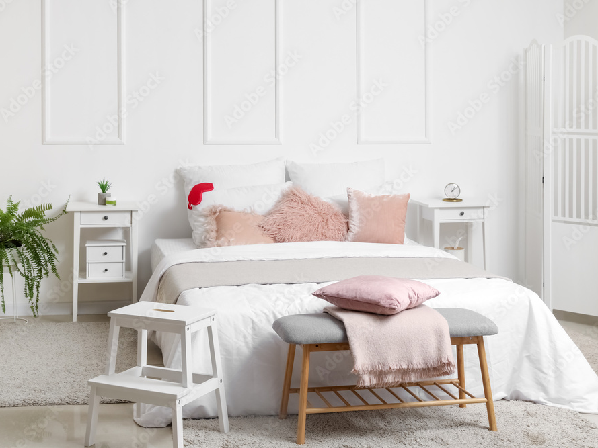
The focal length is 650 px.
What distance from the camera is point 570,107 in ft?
13.9

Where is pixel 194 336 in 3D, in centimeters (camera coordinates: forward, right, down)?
(256, -41, 44)

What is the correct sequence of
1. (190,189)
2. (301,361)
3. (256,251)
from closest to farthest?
(301,361), (256,251), (190,189)

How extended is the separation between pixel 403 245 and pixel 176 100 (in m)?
1.83

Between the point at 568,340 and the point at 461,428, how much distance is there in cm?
65

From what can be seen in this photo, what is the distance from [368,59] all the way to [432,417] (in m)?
2.79

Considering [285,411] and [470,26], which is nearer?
[285,411]

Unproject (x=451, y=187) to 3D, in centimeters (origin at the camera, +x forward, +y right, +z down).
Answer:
(464, 109, -26)

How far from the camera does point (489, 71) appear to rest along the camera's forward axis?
4.79 meters

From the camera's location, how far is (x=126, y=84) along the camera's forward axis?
14.3 ft

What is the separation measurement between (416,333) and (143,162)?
2648 mm

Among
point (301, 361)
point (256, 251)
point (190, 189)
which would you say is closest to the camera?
point (301, 361)

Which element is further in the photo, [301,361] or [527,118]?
[527,118]

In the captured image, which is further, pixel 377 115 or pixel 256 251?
pixel 377 115

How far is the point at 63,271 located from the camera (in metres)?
4.39

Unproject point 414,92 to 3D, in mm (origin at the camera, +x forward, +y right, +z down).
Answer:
(4711, 840, -958)

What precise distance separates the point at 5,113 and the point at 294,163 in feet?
6.27

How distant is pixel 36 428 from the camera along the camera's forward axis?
8.38ft

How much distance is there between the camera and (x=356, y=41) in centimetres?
460

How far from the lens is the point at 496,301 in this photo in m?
2.79

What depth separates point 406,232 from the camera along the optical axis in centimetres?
475

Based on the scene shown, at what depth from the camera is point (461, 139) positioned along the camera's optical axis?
15.7 feet

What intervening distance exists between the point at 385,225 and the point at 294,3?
5.65 ft
